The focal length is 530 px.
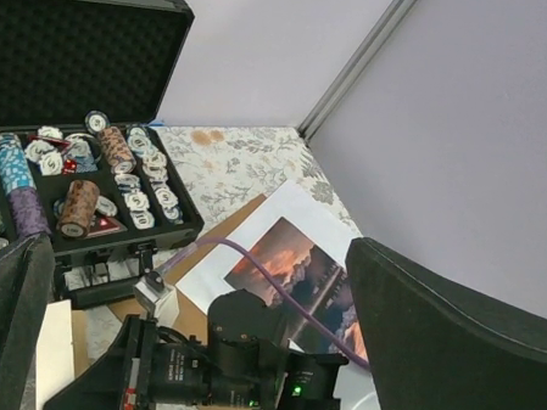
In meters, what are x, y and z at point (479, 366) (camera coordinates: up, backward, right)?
(-0.024, -0.085, 0.031)

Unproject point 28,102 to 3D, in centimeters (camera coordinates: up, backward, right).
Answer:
(14.0, -67.8, -33.7)

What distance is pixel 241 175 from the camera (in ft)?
3.122

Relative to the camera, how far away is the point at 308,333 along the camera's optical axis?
801 millimetres

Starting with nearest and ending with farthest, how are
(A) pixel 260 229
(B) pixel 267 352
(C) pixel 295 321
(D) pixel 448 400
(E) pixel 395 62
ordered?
(D) pixel 448 400 < (B) pixel 267 352 < (C) pixel 295 321 < (A) pixel 260 229 < (E) pixel 395 62

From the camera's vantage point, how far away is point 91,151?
73.9 centimetres

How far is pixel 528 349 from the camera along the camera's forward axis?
0.074 m

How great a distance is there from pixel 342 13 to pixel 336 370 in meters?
0.658

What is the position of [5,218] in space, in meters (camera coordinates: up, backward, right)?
(-0.017, -0.597, -0.323)

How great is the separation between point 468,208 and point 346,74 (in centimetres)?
34.9

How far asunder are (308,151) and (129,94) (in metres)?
0.450

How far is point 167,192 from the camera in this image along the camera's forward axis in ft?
2.529

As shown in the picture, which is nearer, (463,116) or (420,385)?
(420,385)

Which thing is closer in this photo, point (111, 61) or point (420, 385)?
point (420, 385)

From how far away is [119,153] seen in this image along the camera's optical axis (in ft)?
2.449

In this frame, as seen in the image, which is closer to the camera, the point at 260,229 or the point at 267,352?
the point at 267,352

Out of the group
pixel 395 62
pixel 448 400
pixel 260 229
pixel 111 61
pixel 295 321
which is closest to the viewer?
pixel 448 400

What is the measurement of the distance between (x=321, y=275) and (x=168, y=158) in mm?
318

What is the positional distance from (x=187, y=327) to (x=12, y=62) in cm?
41.2

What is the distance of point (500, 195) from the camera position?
89.3 centimetres

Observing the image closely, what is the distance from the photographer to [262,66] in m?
0.942

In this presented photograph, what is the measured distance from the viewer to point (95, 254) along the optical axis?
647mm

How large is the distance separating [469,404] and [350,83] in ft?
3.381
